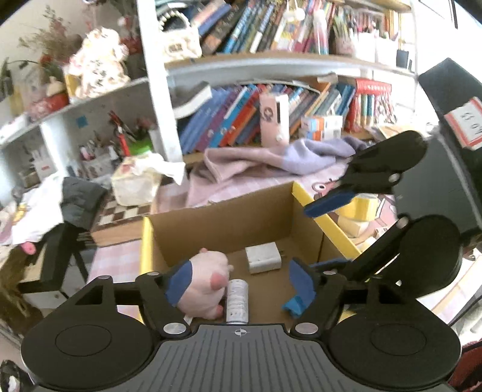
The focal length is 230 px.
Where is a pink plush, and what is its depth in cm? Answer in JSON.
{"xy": [199, 300], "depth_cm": 25.9}
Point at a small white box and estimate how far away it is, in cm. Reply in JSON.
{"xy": [263, 257], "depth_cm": 34.3}
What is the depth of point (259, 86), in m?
0.608
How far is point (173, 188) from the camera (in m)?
0.588
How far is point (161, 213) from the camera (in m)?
0.311
